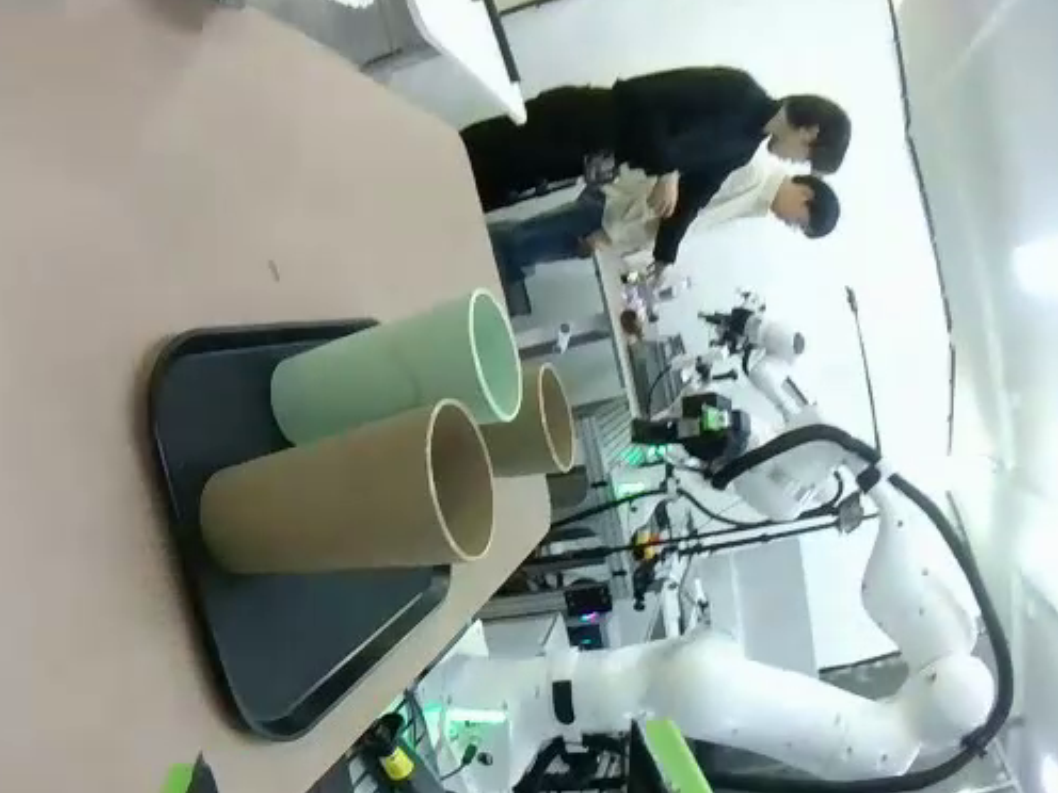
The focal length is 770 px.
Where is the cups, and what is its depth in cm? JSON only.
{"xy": [389, 382], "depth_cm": 47.3}
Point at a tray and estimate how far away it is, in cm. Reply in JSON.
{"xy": [291, 646], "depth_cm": 48.4}
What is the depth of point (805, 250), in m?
2.613
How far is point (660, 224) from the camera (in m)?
2.242
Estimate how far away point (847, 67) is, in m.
2.355
